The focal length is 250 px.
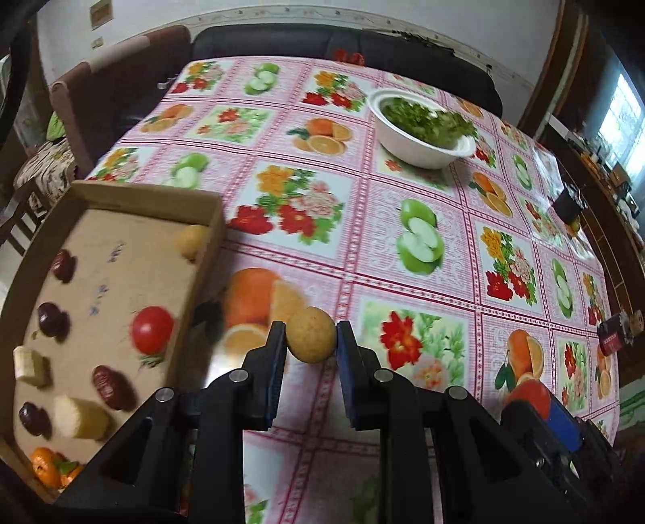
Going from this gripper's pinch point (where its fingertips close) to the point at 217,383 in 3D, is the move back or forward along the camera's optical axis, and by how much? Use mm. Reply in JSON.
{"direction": "back", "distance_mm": 57}

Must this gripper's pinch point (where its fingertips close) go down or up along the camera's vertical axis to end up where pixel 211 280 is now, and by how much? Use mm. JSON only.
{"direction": "up", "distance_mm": 23}

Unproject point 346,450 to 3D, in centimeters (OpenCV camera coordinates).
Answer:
(2.3, 11.7, 12.2)

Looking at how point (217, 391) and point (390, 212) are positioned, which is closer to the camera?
point (217, 391)

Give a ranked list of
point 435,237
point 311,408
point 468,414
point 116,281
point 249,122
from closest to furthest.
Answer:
1. point 468,414
2. point 311,408
3. point 116,281
4. point 435,237
5. point 249,122

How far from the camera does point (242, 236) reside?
198mm

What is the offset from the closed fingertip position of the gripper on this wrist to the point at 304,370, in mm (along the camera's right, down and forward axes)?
(-3, 33, 19)

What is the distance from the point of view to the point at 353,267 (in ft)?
0.631

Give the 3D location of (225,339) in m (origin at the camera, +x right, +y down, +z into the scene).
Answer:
(-0.057, 0.050, 0.154)

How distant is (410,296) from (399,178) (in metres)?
0.142

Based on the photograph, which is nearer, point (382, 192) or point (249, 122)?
point (382, 192)

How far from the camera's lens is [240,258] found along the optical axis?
0.187m

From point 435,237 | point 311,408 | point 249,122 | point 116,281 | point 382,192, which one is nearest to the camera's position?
point 311,408

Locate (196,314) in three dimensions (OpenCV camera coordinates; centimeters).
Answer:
(-8.0, 3.5, 16.0)

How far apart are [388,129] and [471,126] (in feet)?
0.423

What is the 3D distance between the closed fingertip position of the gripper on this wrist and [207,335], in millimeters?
74

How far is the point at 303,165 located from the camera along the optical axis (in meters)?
0.248

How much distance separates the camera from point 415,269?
196mm

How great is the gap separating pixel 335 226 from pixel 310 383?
129mm

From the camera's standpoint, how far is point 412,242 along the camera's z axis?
0.688ft

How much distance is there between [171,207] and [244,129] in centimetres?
16.2

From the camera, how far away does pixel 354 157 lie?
0.265 meters

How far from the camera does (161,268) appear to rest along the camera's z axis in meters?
0.170

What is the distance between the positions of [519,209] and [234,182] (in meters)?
0.388

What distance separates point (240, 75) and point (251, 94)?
0.061 metres

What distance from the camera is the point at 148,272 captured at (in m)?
0.166

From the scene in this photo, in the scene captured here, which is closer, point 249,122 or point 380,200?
point 380,200
